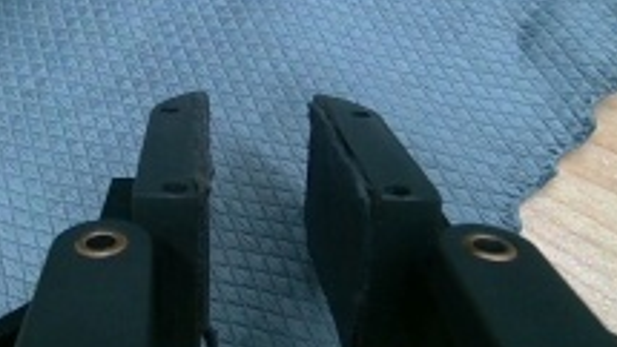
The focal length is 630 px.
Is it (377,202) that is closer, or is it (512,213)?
(377,202)

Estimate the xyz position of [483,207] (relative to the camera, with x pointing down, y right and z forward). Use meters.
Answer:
(0.006, 0.029, 0.111)

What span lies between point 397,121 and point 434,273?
0.046 meters

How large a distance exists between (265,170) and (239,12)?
34mm

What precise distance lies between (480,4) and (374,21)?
0.080ft

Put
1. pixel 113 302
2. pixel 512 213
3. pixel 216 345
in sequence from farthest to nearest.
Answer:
pixel 512 213 > pixel 216 345 > pixel 113 302

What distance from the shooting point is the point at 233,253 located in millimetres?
95

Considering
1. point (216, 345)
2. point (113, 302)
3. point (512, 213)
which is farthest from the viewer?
point (512, 213)

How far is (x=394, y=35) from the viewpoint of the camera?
13.3cm

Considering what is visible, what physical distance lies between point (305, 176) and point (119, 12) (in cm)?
4.6

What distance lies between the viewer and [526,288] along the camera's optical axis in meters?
0.066

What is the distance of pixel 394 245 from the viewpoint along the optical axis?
7.3 centimetres

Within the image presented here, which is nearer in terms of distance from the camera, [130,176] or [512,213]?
[130,176]

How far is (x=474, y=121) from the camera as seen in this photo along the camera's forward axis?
4.99 inches

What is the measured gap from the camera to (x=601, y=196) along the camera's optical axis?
12.4 cm

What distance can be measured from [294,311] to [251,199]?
0.060 feet

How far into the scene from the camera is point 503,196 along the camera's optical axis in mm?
119

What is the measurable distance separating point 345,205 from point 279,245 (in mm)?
20

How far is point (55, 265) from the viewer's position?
0.202 ft

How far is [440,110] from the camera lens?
124mm

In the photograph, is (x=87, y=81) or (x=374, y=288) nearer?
(x=374, y=288)

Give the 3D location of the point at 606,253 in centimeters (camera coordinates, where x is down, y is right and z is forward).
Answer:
(1.4, 5.1, 11.9)

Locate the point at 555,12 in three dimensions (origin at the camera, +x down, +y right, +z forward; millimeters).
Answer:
(-35, 52, 142)
